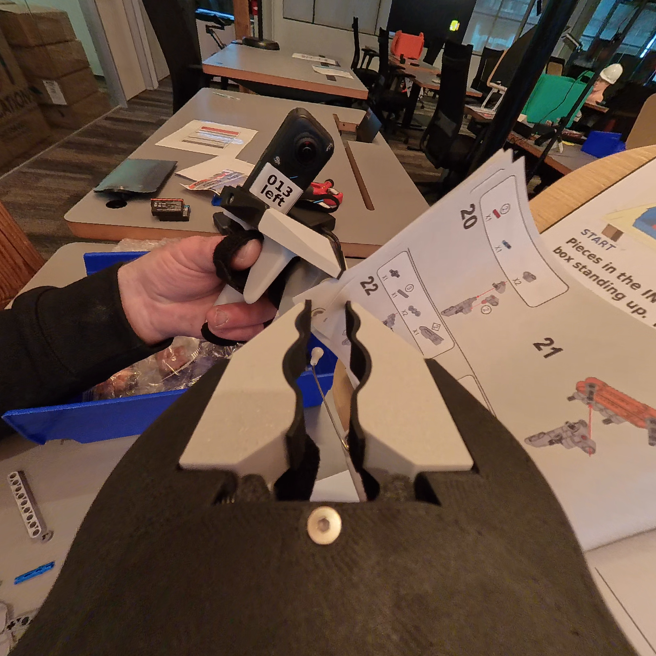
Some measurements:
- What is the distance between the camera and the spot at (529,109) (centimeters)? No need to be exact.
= 215
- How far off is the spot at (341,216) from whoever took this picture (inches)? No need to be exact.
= 25
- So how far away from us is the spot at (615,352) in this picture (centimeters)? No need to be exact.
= 11
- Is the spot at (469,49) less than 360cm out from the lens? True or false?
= True
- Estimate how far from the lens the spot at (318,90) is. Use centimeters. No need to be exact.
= 134
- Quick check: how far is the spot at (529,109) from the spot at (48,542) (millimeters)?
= 3173
